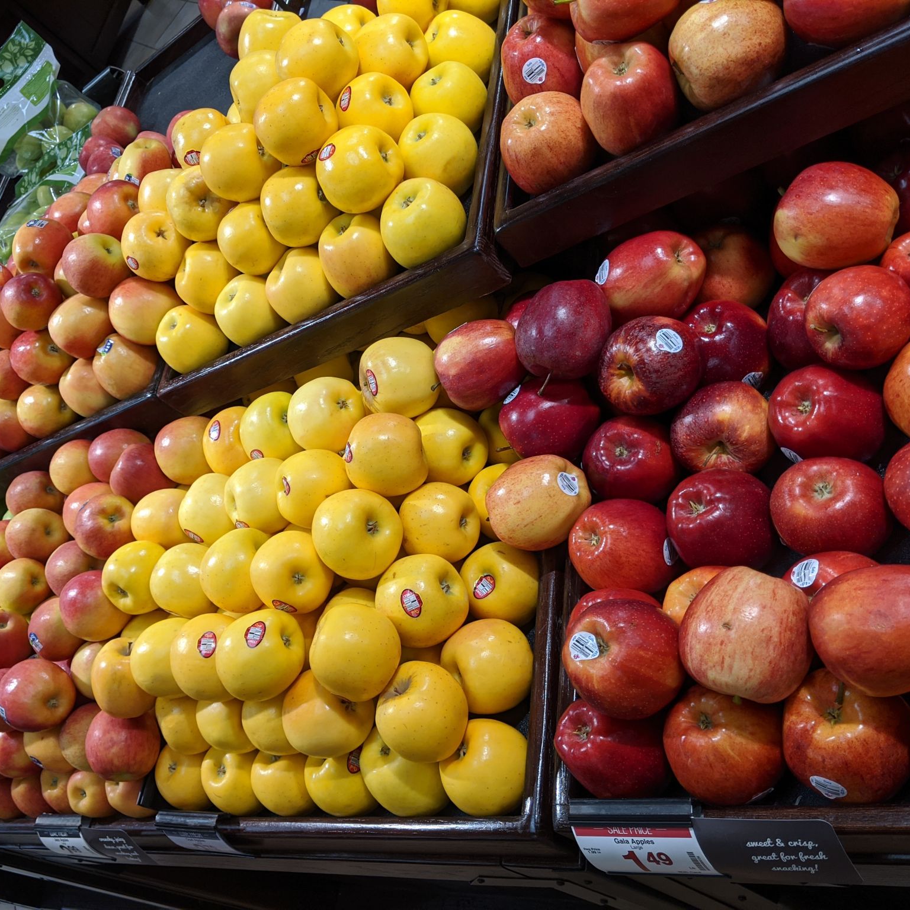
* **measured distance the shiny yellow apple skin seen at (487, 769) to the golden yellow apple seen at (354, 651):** 13.5 cm
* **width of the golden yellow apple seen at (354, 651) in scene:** 7.8 cm
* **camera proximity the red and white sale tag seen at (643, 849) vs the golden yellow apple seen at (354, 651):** the red and white sale tag
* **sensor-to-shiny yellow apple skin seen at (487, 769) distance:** 72.3 cm
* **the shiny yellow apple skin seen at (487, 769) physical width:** 7.5 cm
